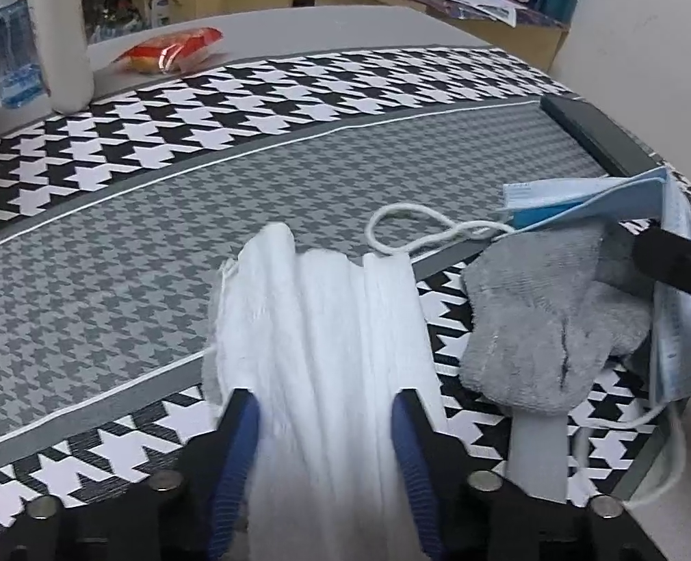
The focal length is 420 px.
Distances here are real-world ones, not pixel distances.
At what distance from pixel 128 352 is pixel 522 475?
0.138 meters

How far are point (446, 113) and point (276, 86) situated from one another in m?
0.123

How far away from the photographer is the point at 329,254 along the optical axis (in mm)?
147

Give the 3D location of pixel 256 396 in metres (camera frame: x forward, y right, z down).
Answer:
(0.117, -0.026, 0.034)

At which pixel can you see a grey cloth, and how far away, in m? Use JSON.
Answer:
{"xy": [547, 321], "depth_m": 0.143}

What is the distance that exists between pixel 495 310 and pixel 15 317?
0.624 feet

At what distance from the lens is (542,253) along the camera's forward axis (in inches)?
6.26

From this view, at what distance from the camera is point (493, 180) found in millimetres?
233

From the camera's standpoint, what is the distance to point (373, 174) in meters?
0.217

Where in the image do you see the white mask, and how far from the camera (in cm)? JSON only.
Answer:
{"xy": [321, 362], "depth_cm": 12.4}

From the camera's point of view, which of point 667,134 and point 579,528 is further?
point 667,134

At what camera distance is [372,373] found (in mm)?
124

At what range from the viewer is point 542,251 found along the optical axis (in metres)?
0.160

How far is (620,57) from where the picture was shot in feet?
2.578

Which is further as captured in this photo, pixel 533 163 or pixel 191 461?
pixel 533 163

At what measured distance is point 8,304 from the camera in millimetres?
135

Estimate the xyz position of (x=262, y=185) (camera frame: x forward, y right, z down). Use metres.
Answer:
(0.199, -0.040, -0.046)

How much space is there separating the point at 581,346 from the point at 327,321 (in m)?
0.091

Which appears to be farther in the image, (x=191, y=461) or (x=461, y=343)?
(x=461, y=343)
